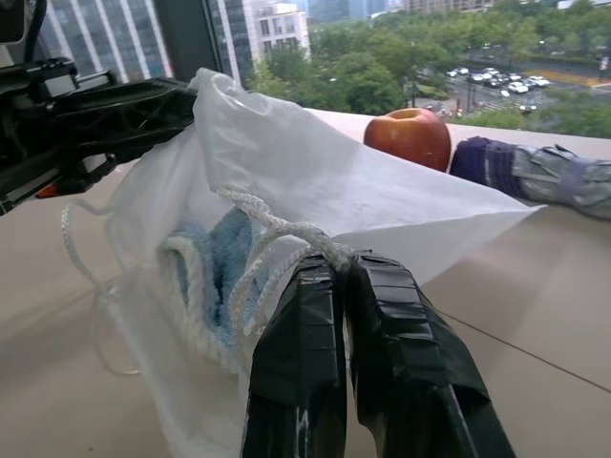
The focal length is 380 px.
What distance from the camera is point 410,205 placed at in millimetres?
182

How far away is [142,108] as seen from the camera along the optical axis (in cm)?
16.7

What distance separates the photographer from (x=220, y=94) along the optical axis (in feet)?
0.48

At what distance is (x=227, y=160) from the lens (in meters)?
0.14

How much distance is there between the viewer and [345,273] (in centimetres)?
8.6

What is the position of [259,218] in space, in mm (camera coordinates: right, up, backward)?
(-14, 4, -125)

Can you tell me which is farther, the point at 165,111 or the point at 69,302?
the point at 69,302

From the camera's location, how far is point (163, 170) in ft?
0.56

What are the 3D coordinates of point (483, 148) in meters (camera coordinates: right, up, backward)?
(0.170, 0.076, -0.353)

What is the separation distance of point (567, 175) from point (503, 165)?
52mm

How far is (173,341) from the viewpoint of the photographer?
17.8 cm

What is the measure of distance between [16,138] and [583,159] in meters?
0.38

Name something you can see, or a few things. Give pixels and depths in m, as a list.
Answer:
- drawstring [272,230]: 0.112 m

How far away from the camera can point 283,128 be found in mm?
161

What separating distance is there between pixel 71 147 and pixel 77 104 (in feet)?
0.07

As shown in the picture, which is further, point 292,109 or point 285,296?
point 292,109

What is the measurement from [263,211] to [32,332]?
25.0cm

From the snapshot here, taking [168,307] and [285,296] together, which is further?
[168,307]
